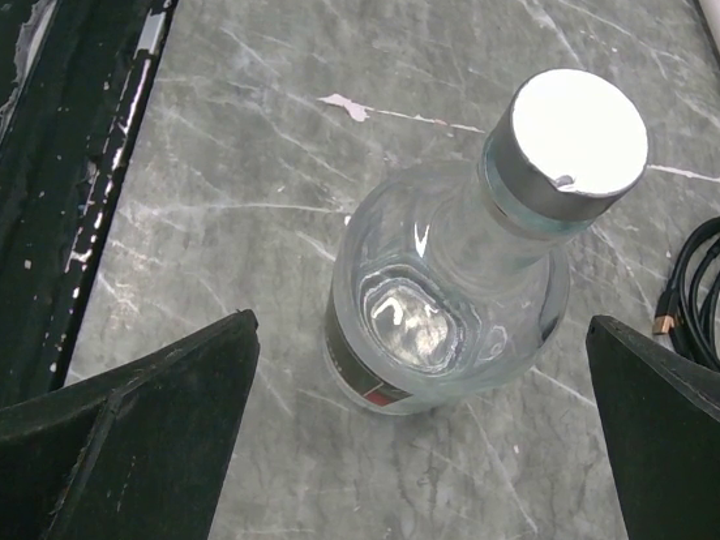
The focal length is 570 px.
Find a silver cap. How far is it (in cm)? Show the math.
Location: (566, 140)
Opposite edges: (515, 197), (620, 93)
Span in pixels = √((620 - 515)² + (197 - 93)²) = 148 px
True span ≈ 3.4 cm
Depth = focal length × true span / span in pixels = 570 × 3.4 / 148 = 13.1 cm
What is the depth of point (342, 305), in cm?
20.7
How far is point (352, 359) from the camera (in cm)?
22.1
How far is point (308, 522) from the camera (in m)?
0.30
